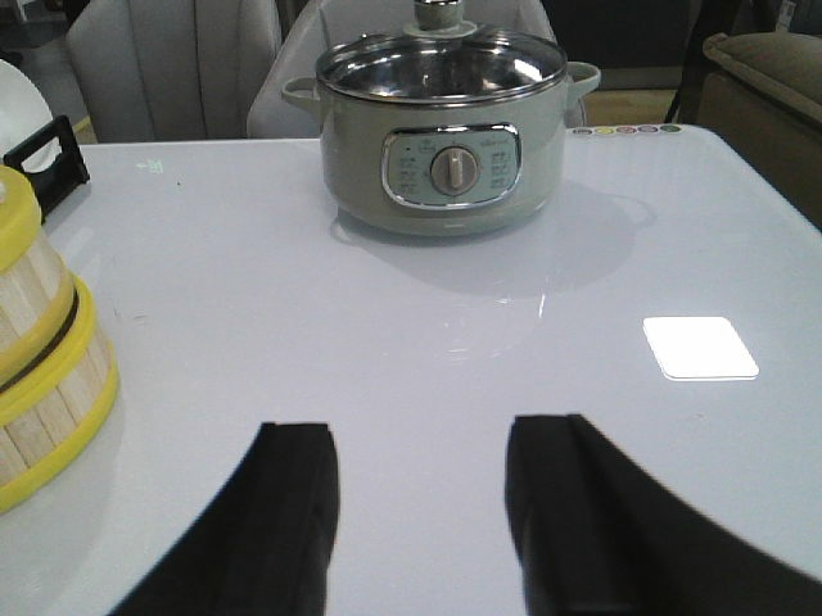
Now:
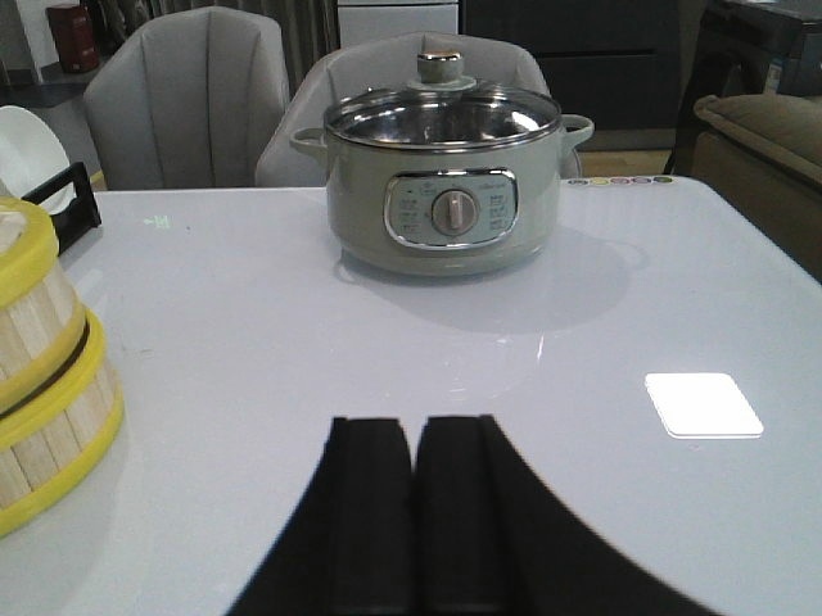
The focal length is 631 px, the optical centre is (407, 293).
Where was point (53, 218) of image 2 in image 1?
[35, 182]
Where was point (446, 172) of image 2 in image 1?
[446, 128]
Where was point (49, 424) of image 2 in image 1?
[41, 401]
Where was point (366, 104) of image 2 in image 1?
[361, 51]
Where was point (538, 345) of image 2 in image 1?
[539, 304]
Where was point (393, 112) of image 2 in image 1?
[389, 59]
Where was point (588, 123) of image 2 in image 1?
[596, 72]
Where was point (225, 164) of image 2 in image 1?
[216, 110]
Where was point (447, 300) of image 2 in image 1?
[447, 261]
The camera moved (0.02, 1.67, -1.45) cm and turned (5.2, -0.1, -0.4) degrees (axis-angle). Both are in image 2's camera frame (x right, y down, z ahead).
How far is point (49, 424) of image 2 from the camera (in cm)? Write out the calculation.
Match in image 1: (41, 401)
Lens distortion: small
Corrected for the turn = (41, 401) rotated by (-5.2, 0.1, 0.4) degrees = (34, 458)
Parallax in y = 458 − 424 = 34 px
Pixels from centre = 458 − 293 = 165 px
Depth = (focal length × move down − pixels from centre × move ahead) / parallax = (631 × 1.67 − 165 × (-1.45)) / 34 = (1053.77 − (-239.25)) / 34 = 1293.02 / 34 = 38.0 cm
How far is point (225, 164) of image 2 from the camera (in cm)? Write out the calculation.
Match in image 1: (216, 110)
Lens distortion: small
Corrected for the turn = (216, 110) rotated by (-5.2, 0.1, 0.4) degrees = (222, 169)
Parallax in y = 169 − 164 = 5 px, too small to triangulate
Depth ≈ 148.7 cm
